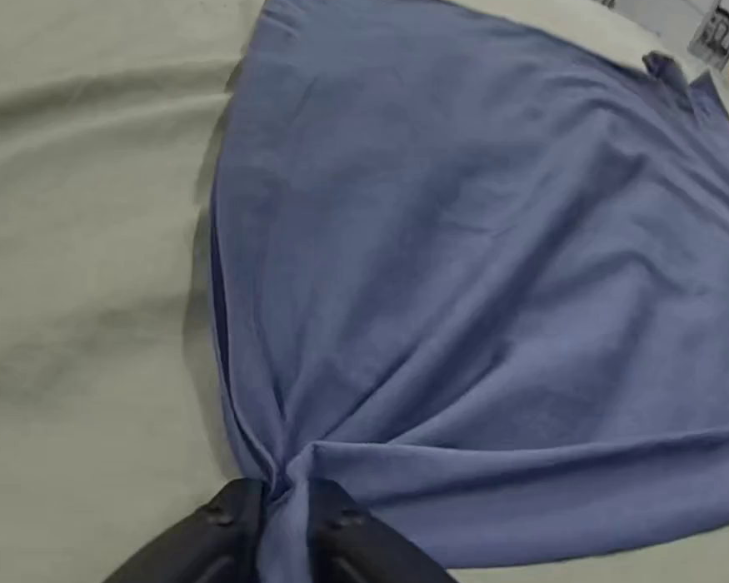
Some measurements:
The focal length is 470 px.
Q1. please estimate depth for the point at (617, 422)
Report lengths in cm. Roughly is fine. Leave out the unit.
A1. 15

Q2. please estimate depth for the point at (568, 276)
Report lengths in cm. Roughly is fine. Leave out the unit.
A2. 19

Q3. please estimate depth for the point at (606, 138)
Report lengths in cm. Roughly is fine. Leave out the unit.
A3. 27

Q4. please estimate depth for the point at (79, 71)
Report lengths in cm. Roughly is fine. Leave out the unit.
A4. 19

